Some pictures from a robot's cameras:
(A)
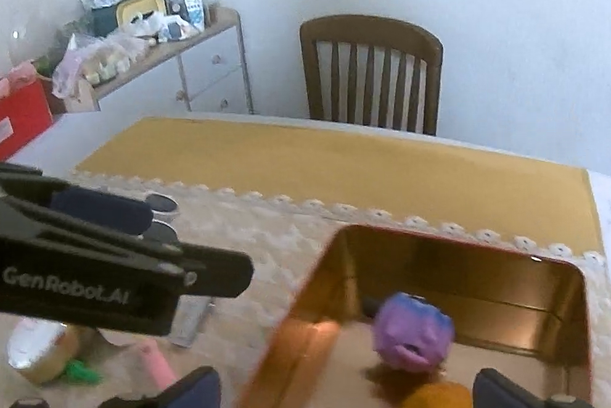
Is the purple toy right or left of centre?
right
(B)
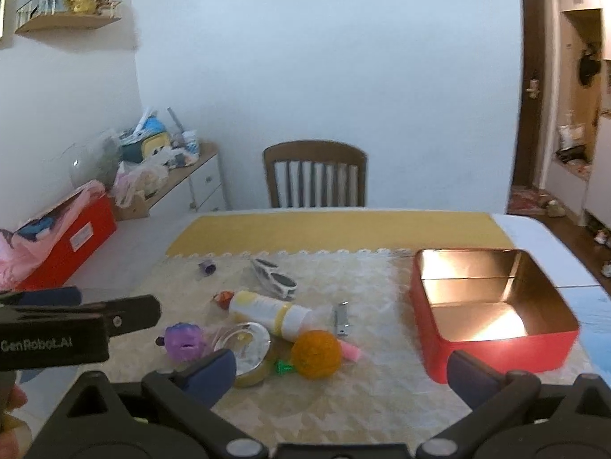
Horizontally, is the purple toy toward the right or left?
left
